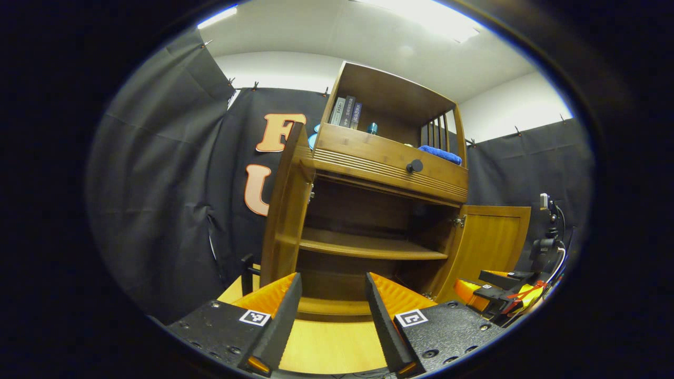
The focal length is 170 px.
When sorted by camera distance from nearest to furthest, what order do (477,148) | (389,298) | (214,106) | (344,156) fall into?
(389,298), (344,156), (214,106), (477,148)

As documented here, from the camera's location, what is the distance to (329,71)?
0.530m

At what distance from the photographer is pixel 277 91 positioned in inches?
18.79

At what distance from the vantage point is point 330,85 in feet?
1.700

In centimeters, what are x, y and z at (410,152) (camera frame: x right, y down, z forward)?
(13.3, -7.9, 27.3)

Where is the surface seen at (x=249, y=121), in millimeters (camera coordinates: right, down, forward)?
(-289, -266, 458)

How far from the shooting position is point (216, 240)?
43.4 centimetres

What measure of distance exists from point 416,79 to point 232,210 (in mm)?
945

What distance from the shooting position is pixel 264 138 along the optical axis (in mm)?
462

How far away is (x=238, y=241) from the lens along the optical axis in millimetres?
446

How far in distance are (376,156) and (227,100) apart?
1.984ft

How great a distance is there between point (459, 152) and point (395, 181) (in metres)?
0.226

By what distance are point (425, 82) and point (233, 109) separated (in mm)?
819

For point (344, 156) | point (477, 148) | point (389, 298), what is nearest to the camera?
point (389, 298)

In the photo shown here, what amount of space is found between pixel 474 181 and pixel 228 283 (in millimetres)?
1065

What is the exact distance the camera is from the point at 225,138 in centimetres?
44.4

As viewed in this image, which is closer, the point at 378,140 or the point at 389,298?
the point at 389,298

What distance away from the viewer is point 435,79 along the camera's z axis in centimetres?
49.7

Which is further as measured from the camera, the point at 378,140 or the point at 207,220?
the point at 207,220

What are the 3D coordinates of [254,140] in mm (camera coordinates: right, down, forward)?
(-259, -183, 462)

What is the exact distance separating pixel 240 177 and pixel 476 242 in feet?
2.075

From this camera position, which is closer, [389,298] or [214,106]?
[389,298]

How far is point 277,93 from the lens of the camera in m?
0.477
